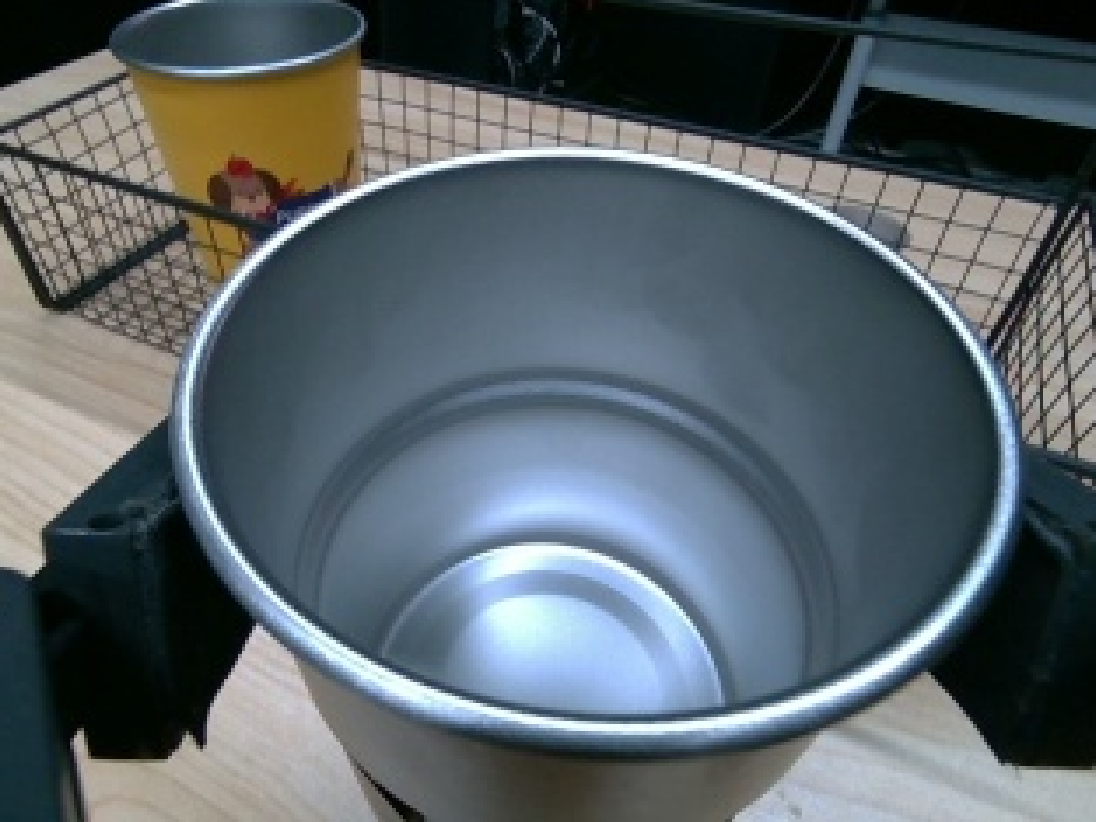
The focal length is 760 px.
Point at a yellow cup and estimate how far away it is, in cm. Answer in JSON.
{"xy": [215, 92], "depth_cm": 23.5}
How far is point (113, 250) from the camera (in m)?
0.367
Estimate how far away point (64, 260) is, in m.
0.360
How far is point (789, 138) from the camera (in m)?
1.866
